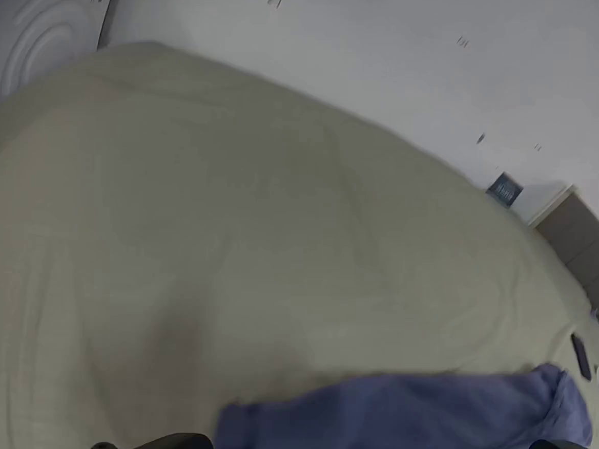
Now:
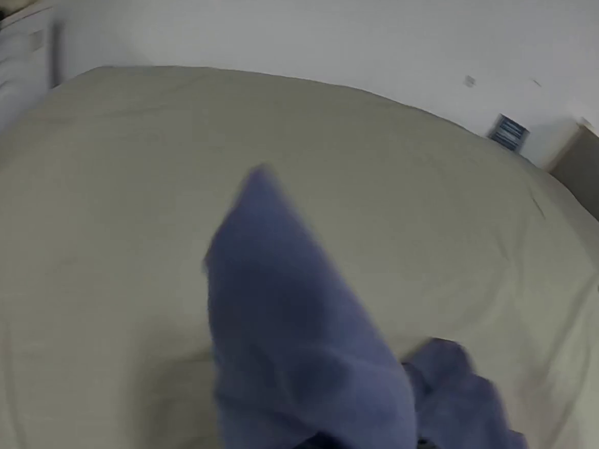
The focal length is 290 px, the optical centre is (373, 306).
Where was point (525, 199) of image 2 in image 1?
[517, 252]
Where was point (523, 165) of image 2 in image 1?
[514, 220]
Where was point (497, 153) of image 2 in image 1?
[494, 207]
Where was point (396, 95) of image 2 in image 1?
[417, 140]
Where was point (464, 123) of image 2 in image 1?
[469, 175]
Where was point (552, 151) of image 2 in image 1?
[539, 210]
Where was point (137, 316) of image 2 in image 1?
[254, 297]
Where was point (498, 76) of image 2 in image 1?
[507, 138]
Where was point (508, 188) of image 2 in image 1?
[505, 240]
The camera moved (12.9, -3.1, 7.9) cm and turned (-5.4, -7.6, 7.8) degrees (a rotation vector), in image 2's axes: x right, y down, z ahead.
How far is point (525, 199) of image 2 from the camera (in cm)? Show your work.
In image 1: (517, 252)
Lens distortion: too large to triangulate
Depth by eye ≈ 69.8 cm
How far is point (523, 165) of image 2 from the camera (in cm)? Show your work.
In image 1: (514, 220)
Lens distortion: too large to triangulate
Depth by eye ≈ 95.4 cm
